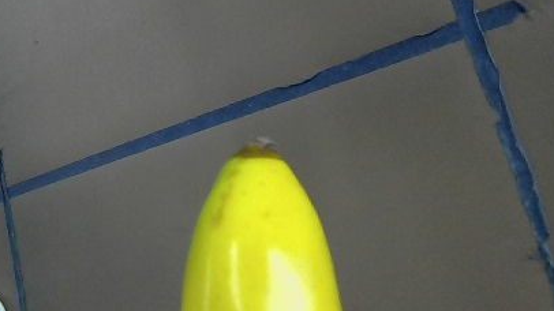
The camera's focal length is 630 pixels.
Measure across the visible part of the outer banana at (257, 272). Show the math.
True size ≈ 3.5 cm
Opposite edges: (186, 272), (333, 272)
Size in pixels = 333 - 186 = 147 px
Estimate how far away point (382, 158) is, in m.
0.333
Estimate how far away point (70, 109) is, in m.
0.491
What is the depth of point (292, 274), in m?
0.140
